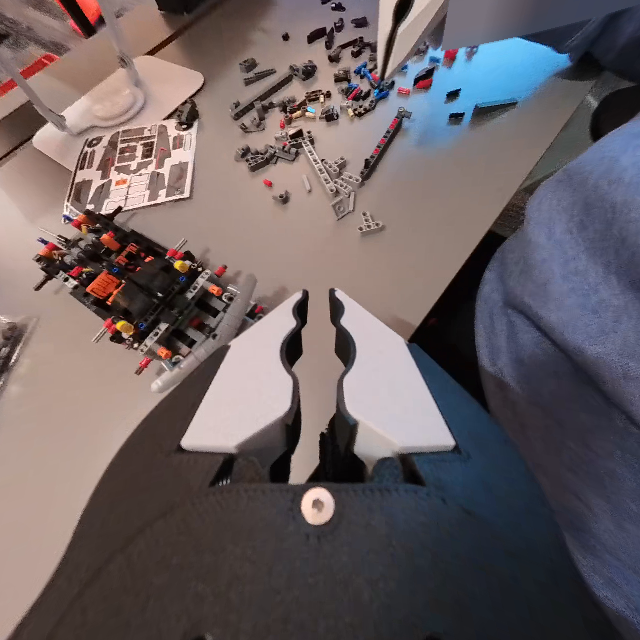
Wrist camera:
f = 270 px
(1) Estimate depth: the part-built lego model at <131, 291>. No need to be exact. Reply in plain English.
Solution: In this image, the depth of the part-built lego model at <131, 291> is roughly 22 centimeters.
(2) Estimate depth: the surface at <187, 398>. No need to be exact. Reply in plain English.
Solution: In this image, the depth of the surface at <187, 398> is roughly 7 centimeters.
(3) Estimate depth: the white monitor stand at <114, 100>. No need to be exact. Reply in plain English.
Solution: In this image, the depth of the white monitor stand at <114, 100> is roughly 38 centimeters.
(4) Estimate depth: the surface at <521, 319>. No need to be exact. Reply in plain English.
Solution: In this image, the depth of the surface at <521, 319> is roughly 20 centimeters.
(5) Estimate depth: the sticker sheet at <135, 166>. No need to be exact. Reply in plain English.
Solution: In this image, the depth of the sticker sheet at <135, 166> is roughly 34 centimeters.
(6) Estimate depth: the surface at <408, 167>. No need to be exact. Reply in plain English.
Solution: In this image, the depth of the surface at <408, 167> is roughly 28 centimeters.
